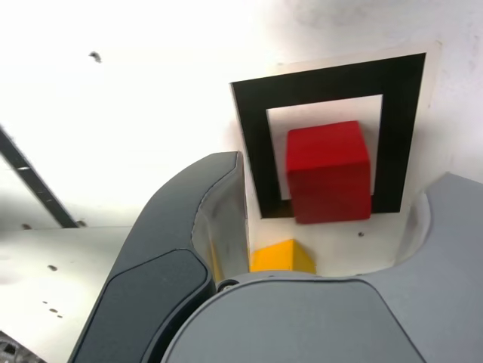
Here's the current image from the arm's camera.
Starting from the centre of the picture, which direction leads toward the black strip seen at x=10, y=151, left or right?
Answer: left
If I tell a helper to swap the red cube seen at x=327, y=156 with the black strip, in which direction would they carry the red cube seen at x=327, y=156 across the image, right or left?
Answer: left
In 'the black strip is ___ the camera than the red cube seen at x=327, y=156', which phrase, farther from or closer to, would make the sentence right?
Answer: farther from
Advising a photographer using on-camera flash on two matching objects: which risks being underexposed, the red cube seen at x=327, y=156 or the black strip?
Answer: the black strip
